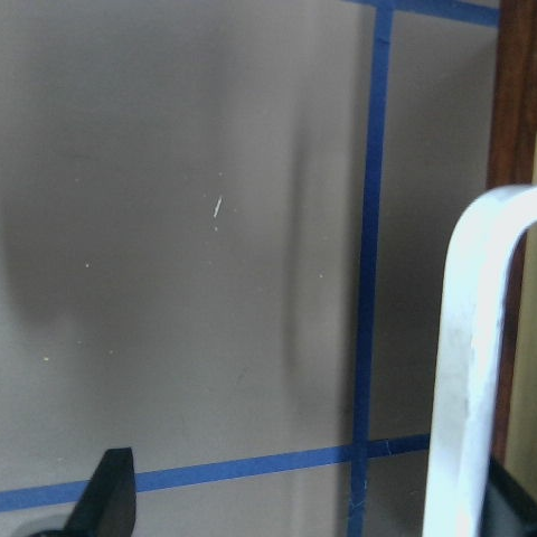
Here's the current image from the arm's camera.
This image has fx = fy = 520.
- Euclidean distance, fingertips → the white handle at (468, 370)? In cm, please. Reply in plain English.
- The white handle at (468, 370) is located 6.0 centimeters from the end effector's fingertips.
